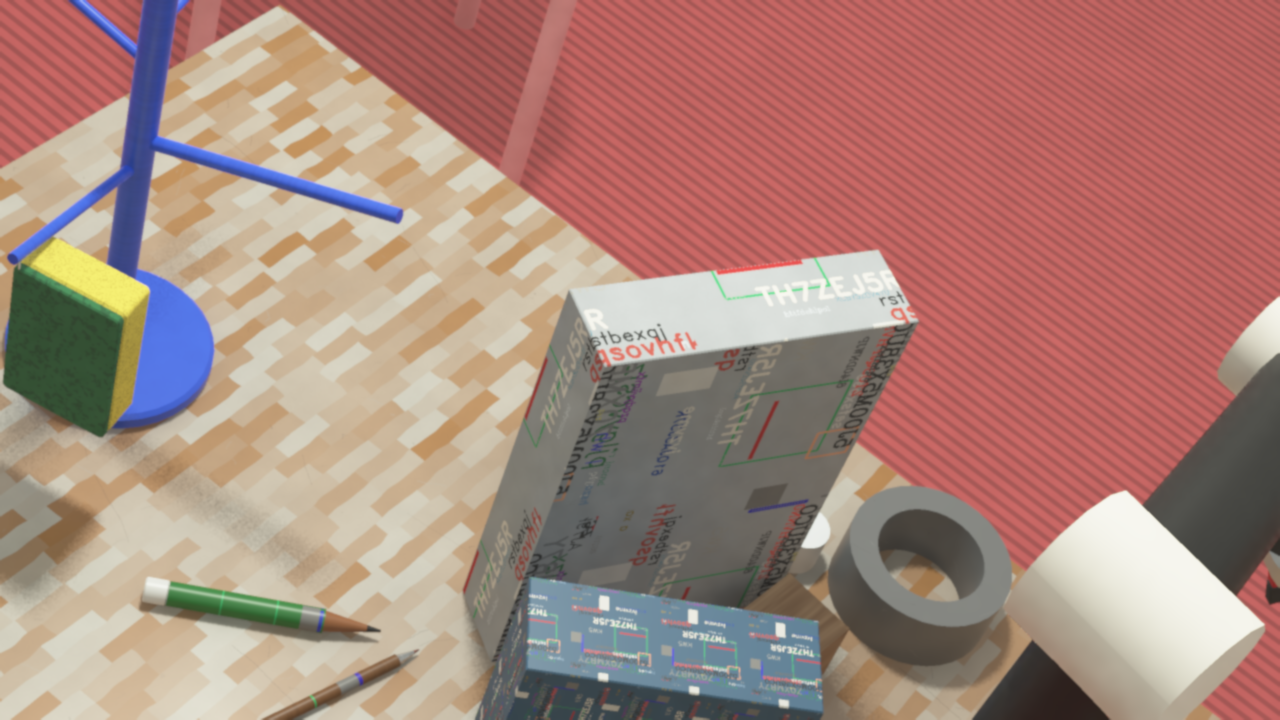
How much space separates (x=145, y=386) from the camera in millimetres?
1579

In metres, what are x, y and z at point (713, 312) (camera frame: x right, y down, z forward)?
(0.042, -0.027, 1.356)

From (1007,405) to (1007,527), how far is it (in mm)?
193

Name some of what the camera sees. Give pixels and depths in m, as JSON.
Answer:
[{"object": "box", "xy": [689, 432], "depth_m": 1.396}]

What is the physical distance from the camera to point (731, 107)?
3.173 metres

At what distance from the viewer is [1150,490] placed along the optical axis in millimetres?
2917

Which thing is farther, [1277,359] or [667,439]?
[667,439]

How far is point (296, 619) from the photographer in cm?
149.4

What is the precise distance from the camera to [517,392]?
1.678 metres

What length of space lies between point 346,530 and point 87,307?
0.265m

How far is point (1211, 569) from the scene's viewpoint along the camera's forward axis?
1021 mm

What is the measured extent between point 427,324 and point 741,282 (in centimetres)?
38.2

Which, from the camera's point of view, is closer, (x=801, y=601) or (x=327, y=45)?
(x=801, y=601)

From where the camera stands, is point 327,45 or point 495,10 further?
point 495,10

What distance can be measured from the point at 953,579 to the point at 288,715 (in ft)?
1.588

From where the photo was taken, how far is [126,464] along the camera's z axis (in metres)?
1.552

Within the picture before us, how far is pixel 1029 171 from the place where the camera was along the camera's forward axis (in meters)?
3.246

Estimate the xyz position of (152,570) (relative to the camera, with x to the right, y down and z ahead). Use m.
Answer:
(-0.306, 0.132, 1.505)
